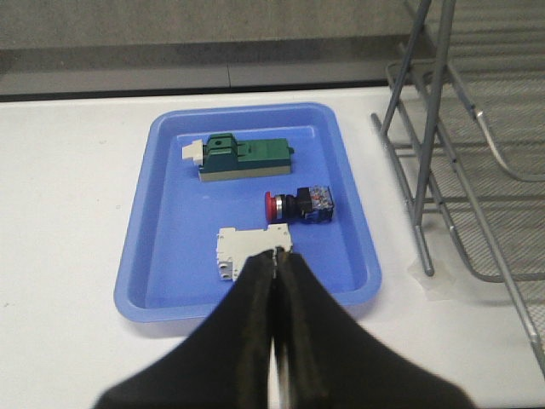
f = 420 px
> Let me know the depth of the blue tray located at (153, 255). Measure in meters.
0.462 metres
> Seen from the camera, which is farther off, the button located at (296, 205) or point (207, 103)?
point (207, 103)
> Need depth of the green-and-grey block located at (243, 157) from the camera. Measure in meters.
0.529 metres
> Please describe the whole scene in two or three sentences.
A blue tray with rounded corners rests on a white work surface and contains three small components: one mostly green, one black with a red end, and one white. A metal wire rack stands along the right side, and a grey band runs across the back. A dark, blurred gripper extends into the view from the bottom edge.
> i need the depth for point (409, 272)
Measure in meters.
0.444 metres
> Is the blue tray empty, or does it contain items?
The blue tray contains items.
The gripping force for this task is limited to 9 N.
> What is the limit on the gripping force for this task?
9 N
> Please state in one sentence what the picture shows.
The picture shows a blue tray on a white surface holding a green component, a red-and-black component and a white component, with a dark gripper in the foreground and a metal wire rack on the right.
